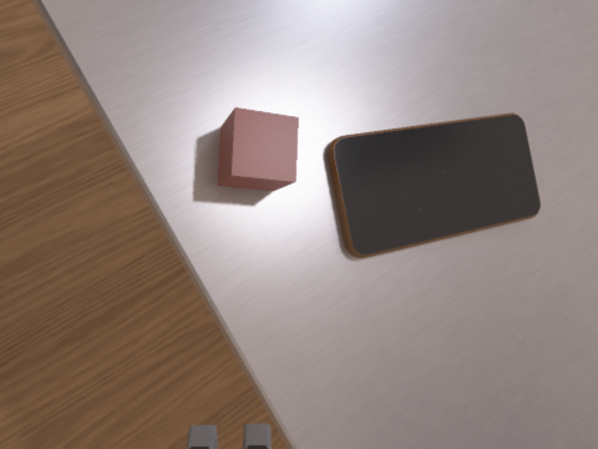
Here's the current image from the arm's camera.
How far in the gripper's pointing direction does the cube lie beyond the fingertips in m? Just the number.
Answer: 0.13
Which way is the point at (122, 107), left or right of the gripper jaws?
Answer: left
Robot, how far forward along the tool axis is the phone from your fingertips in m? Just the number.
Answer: 0.18
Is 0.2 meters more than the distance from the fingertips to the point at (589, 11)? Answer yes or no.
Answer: no
